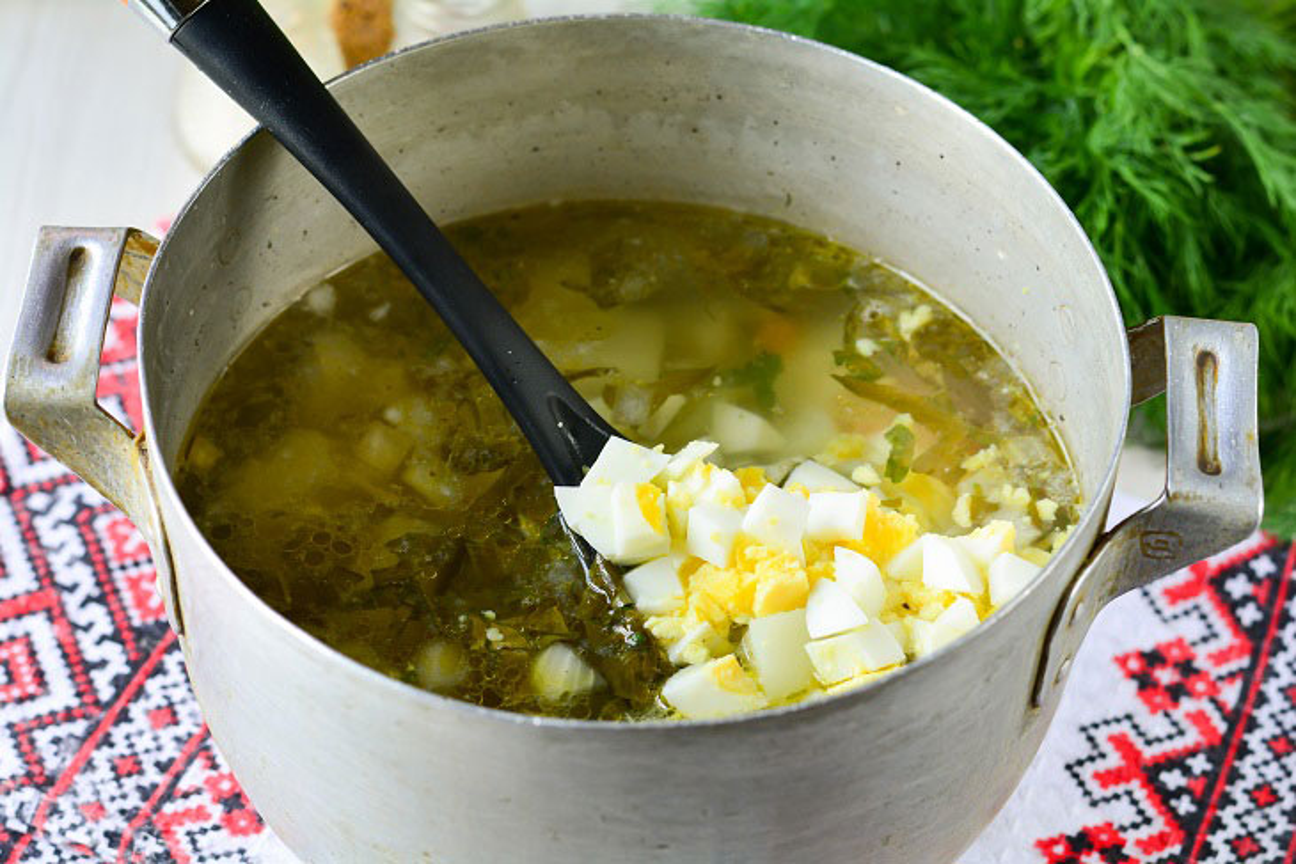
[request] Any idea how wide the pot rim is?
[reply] roughly 20.1 cm
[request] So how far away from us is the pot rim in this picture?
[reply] roughly 49.2 cm
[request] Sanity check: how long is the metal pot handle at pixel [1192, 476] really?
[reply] roughly 9.5 cm
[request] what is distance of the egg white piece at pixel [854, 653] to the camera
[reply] roughly 56.3 cm
